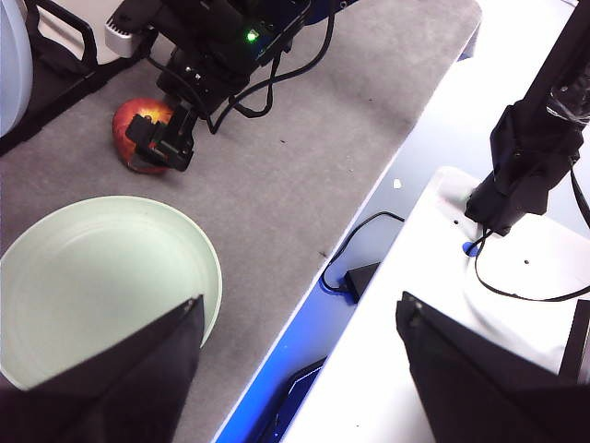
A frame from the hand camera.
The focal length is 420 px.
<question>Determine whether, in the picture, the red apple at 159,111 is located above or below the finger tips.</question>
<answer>In the picture, the red apple at 159,111 is above the finger tips.</answer>
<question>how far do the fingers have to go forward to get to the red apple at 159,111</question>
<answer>I'd say 34.1 cm.</answer>
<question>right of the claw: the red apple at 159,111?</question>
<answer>No</answer>
